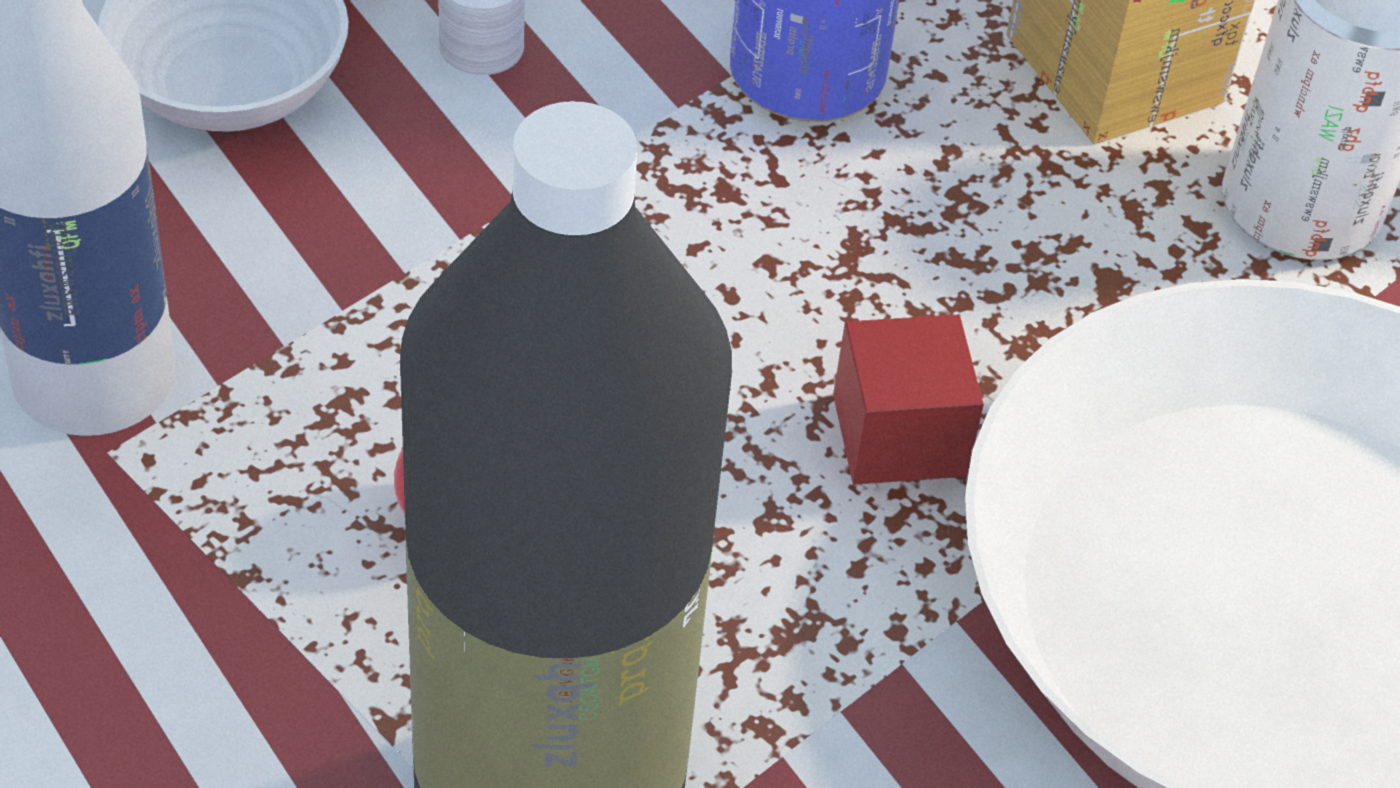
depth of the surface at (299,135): 1081mm
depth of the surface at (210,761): 892mm
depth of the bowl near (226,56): 1101mm
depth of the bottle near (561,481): 681mm
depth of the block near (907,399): 955mm
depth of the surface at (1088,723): 919mm
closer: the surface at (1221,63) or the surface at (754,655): the surface at (754,655)
